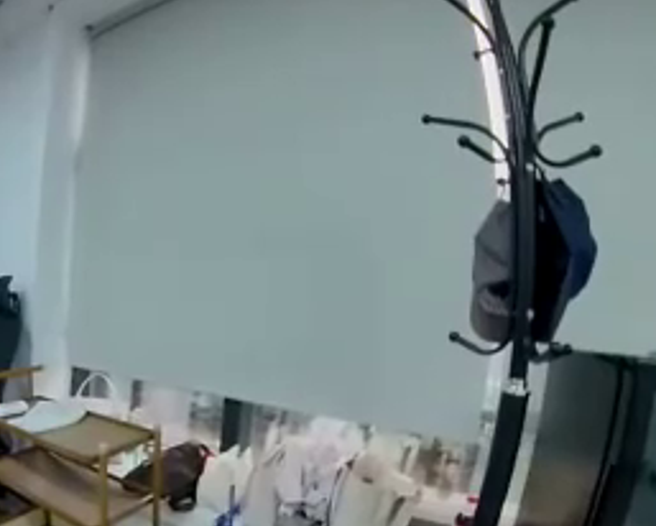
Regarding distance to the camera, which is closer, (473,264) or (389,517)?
(473,264)

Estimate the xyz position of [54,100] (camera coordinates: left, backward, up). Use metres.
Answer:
(1.235, -1.558, 0.884)

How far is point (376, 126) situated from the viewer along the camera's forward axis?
1.367 m

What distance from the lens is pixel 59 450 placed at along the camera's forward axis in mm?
756

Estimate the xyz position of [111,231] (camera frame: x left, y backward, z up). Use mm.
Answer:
(932, -1546, 177)

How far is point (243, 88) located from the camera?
1.501 meters

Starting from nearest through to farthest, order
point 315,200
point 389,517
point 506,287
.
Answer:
point 506,287, point 389,517, point 315,200

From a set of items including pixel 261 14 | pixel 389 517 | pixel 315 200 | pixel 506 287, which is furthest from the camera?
pixel 261 14

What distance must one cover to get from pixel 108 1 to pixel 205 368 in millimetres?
1927

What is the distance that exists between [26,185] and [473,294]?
1.856 m

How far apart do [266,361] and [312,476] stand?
420mm

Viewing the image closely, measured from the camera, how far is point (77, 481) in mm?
973

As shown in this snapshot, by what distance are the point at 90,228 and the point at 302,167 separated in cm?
101.1

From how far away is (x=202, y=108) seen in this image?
60.22 inches

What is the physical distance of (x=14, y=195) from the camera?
149.2 cm

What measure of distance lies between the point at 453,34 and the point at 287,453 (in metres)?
1.467

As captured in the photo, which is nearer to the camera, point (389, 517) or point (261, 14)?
point (389, 517)

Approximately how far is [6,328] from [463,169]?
73.35 inches

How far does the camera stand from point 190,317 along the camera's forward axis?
4.603 feet

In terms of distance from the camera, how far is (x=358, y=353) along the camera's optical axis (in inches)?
49.89

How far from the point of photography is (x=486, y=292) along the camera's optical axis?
0.788 metres

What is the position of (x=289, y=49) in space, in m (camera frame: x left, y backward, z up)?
(0.094, -1.478, 0.812)

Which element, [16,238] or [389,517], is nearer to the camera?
[389,517]
